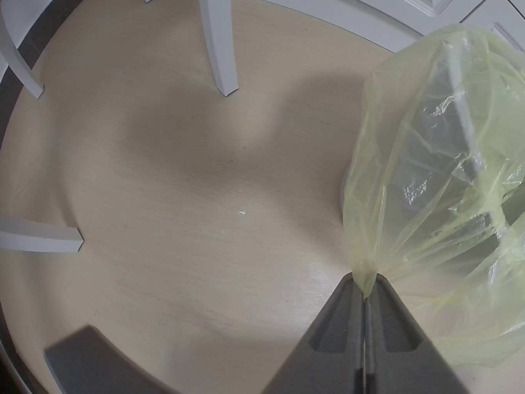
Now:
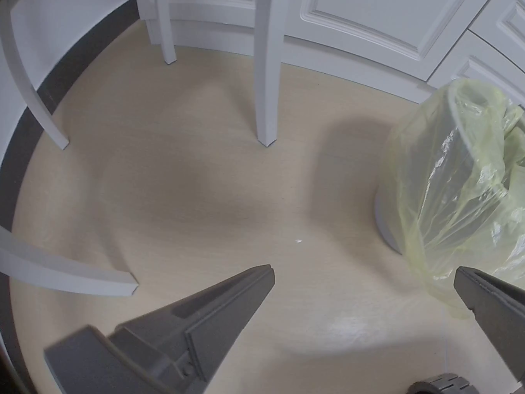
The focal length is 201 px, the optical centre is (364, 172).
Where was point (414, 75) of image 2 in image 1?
[425, 35]
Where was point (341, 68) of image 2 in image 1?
[338, 15]
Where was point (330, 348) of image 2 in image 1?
[264, 338]
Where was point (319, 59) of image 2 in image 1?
[312, 1]
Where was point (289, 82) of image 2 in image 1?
[272, 24]
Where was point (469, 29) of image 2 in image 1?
out of view
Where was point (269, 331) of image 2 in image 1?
[199, 308]
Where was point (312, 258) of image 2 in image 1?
[254, 235]
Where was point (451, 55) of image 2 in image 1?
[473, 18]
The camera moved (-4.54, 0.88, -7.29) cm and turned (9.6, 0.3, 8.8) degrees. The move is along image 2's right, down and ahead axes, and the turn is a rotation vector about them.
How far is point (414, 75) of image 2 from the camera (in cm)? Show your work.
In image 1: (425, 35)
Lens distortion: too large to triangulate
Depth ~ 50.1 cm
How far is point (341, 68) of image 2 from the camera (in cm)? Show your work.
In image 1: (338, 15)
Lens distortion: too large to triangulate
Depth ~ 49.0 cm
